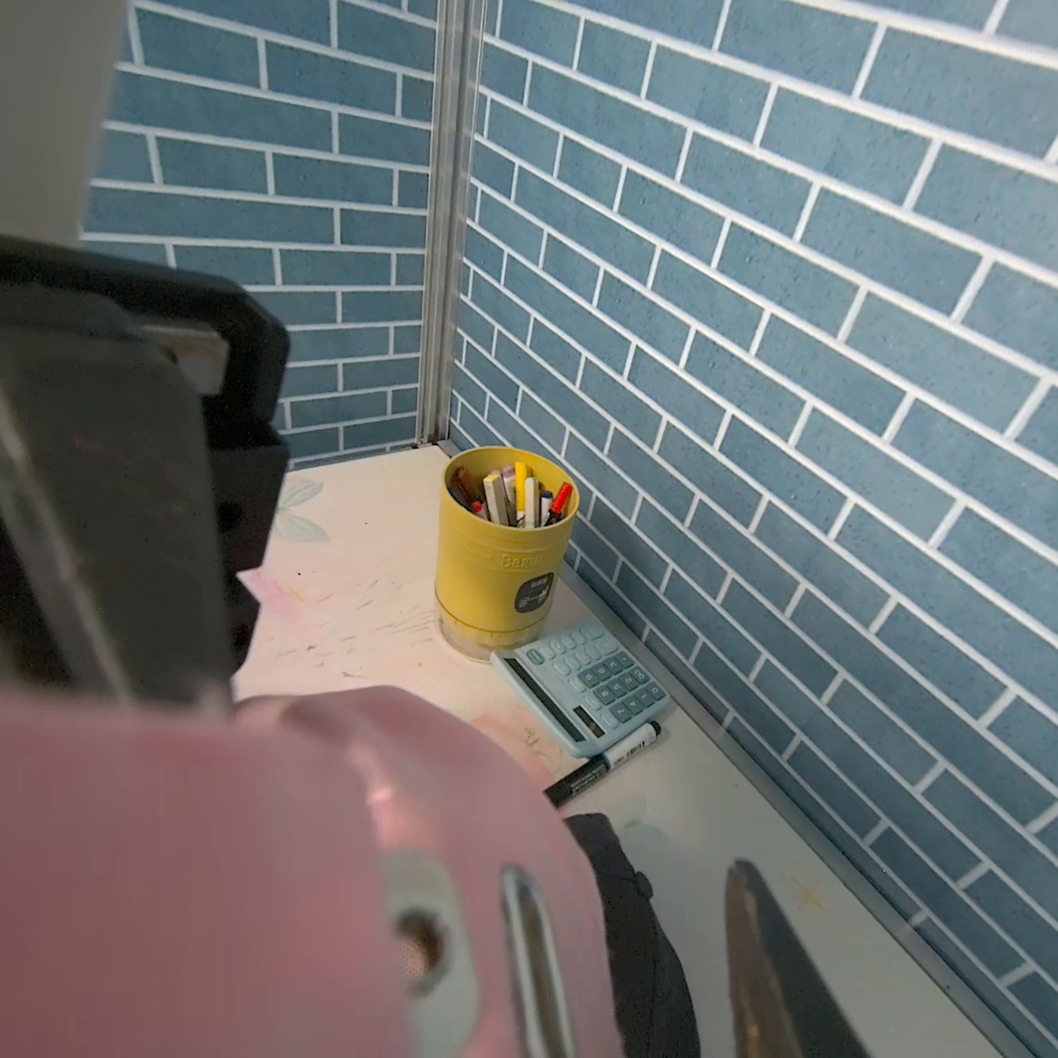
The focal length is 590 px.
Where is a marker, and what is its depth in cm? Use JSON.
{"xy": [613, 758], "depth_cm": 50.9}
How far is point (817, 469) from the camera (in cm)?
46.1
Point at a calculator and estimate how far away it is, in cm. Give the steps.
Location: (584, 685)
Opposite edges: (546, 637), (627, 735)
Size in the image = sqrt((627 - 546)^2 + (735 - 637)^2) = 127 px
Real size ≈ 11.6 cm
Depth = focal length * real size / size in the image = 590 * 11.6 / 127 = 53.9 cm
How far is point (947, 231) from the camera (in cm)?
36.0
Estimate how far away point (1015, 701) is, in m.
0.401
